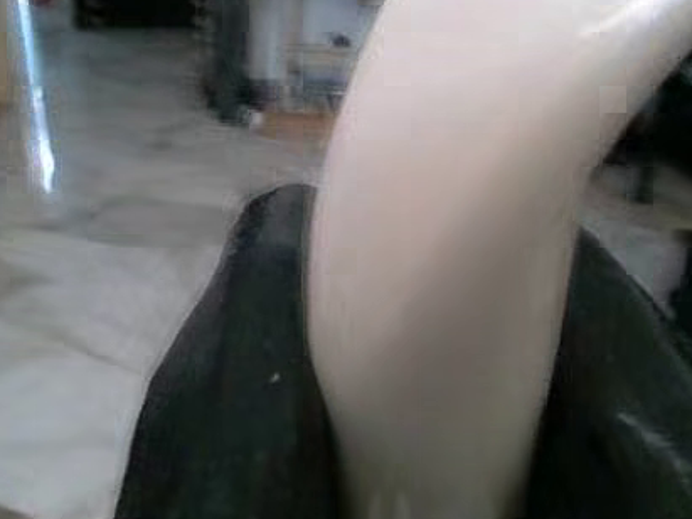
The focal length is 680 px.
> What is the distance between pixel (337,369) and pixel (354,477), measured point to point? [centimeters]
1.1 cm.
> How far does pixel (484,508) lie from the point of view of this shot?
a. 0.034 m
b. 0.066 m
b. 0.066 m
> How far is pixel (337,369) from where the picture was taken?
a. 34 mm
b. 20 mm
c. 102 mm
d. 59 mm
d. 59 mm
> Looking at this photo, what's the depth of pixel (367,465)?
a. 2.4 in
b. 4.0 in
a. 2.4 in
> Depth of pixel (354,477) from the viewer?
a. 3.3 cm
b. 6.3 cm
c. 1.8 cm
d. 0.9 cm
b. 6.3 cm
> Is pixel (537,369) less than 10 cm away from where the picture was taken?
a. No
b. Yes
b. Yes
